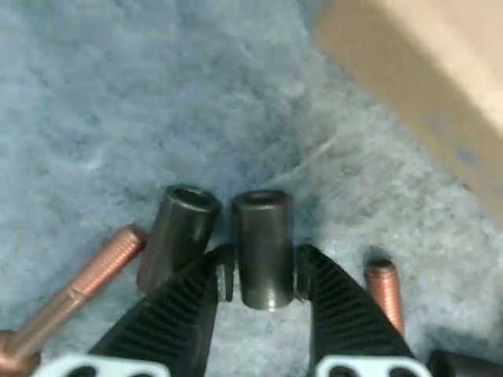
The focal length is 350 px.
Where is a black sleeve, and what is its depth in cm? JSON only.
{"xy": [262, 232], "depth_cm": 10.5}
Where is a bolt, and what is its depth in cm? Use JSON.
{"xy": [78, 287], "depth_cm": 11.9}
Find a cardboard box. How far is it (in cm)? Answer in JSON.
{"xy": [409, 86], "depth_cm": 7.5}
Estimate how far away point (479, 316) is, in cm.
12.4
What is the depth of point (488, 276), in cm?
12.1
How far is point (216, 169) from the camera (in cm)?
11.6
